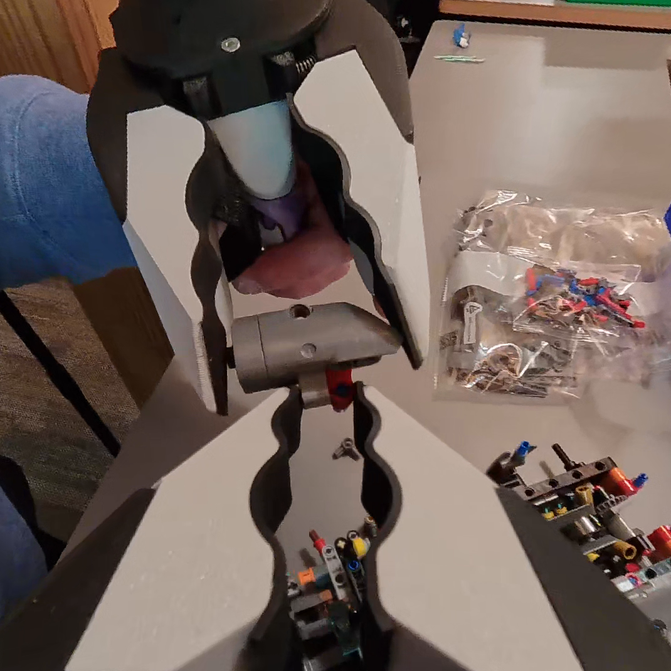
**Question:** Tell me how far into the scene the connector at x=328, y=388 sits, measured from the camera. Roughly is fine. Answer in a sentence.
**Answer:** The connector at x=328, y=388 sits 141 millimeters from the camera.

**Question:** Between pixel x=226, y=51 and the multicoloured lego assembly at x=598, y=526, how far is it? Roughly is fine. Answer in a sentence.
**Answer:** The multicoloured lego assembly at x=598, y=526 and pixel x=226, y=51 are 265 millimeters apart.

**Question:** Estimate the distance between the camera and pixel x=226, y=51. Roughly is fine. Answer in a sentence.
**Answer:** Along the camera's viewing axis, pixel x=226, y=51 is 178 millimeters out.

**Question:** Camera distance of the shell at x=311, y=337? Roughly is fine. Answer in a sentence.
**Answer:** The photo places the shell at x=311, y=337 at a depth of 138 millimeters.

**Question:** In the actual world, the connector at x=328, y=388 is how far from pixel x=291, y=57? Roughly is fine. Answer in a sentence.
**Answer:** The 3D distance between the connector at x=328, y=388 and pixel x=291, y=57 comes to 107 millimeters.

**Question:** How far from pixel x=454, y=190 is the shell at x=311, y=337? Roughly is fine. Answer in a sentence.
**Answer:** The distance of the shell at x=311, y=337 from pixel x=454, y=190 is about 446 millimeters.

